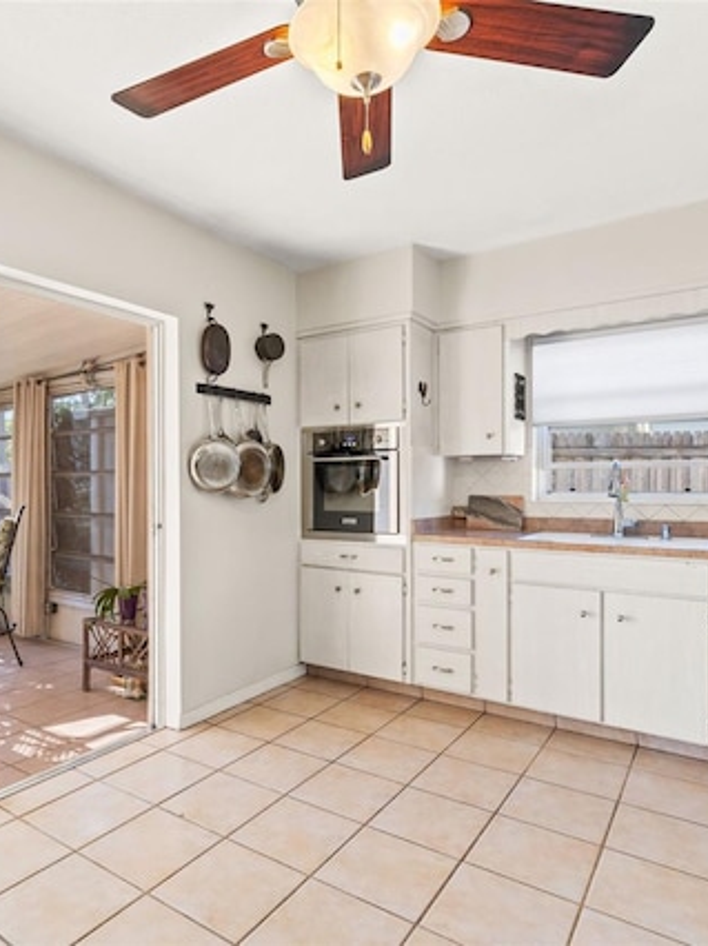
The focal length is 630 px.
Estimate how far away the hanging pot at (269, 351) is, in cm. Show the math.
Edge pixels: (281, 335), (263, 389)
Physical size ≈ 32.9 cm
Size in the image = √((281 − 263)² + (389 − 335)²) = 57 px
Depth = focal length × physical size / size in the image = 630 × 32.9 / 57 = 363.6 cm
